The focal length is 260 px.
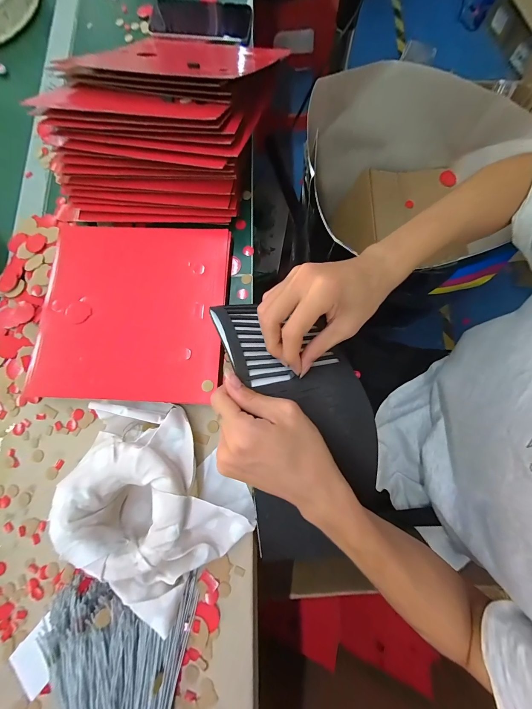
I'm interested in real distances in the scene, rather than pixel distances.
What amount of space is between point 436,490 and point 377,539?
17.1cm

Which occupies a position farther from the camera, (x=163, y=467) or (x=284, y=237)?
(x=284, y=237)

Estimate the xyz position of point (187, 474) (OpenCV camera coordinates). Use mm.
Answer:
(-79, 121, 267)

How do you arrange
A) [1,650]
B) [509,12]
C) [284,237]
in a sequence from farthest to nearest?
[509,12]
[284,237]
[1,650]

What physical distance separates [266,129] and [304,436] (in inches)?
33.35

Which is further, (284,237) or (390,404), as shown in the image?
(284,237)

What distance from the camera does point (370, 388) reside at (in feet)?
1.419

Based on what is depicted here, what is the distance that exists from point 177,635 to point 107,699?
62 mm

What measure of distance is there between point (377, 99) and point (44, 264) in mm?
516

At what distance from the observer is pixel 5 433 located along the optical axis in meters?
0.318

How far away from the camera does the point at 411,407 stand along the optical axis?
0.385 meters

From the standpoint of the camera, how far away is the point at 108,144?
0.971 feet

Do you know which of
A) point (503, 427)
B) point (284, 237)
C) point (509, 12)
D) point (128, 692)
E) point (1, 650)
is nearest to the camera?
point (503, 427)

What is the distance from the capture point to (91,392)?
0.300 metres

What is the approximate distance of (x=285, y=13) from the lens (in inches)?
33.77

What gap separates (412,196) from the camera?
46.2 centimetres

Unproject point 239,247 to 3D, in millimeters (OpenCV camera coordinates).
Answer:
(-35, -143, 353)

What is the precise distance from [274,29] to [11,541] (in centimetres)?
149.3

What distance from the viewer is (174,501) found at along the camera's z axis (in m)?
0.243

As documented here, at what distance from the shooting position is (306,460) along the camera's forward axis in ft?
0.624

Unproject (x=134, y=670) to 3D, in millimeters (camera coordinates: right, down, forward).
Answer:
(-120, 289, 241)

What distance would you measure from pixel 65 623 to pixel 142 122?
1.627ft

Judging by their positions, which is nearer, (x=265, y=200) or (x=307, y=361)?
(x=307, y=361)
